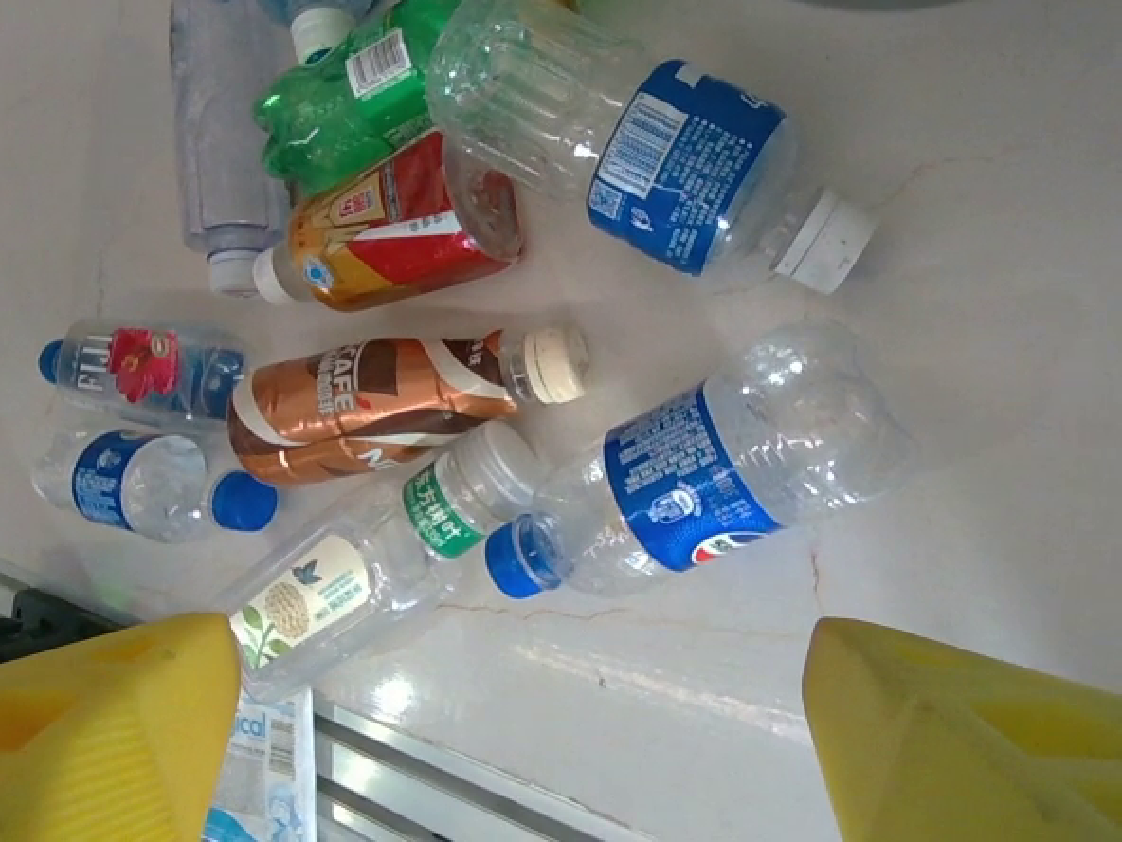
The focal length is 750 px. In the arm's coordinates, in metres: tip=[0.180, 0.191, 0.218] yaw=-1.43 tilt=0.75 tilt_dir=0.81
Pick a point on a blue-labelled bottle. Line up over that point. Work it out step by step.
Blue-labelled bottle: pixel (783, 442)
Spot straight below the gripper: (780, 536)
Offset right in the image ≈ 0.004 m
Offset up in the image ≈ 0.030 m
Image right, in the arm's axes = (cos(yaw), sin(yaw)) = (cos(-1.43), sin(-1.43)) = (0.140, -0.990)
Image up, in the arm's axes = (-sin(yaw), cos(yaw)) = (0.990, 0.140)
Move = offset right * image right + offset up * image up = 0.004 * (0.140, -0.990) + 0.030 * (0.990, 0.140) = (0.030, 0.000) m
New position = tip + move = (0.180, 0.191) + (0.030, 0.000) = (0.210, 0.191) m
Length of the move = sqrt(0.030^2 + 0.000^2) = 0.030 m
Lined up already (within 0.02 m)? 0.030 >= 0.02, so no
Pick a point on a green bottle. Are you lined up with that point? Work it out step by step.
Green bottle: pixel (340, 112)
Spot straight below the gripper: (780, 536)
Offset right in the image ≈ -0.177 m
Offset up in the image ≈ 0.176 m
Image right, in the arm's axes = (cos(yaw), sin(yaw)) = (cos(-1.43), sin(-1.43)) = (0.140, -0.990)
Image up, in the arm's axes = (-sin(yaw), cos(yaw)) = (0.990, 0.140)
Move = offset right * image right + offset up * image up = -0.177 * (0.140, -0.990) + 0.176 * (0.990, 0.140) = (0.149, 0.200) m
New position = tip + move = (0.180, 0.191) + (0.149, 0.200) = (0.329, 0.391) m
Length of the move = sqrt(0.149^2 + 0.200^2) = 0.249 m
Lined up (within 0.02 m)? 0.249 >= 0.02, so no
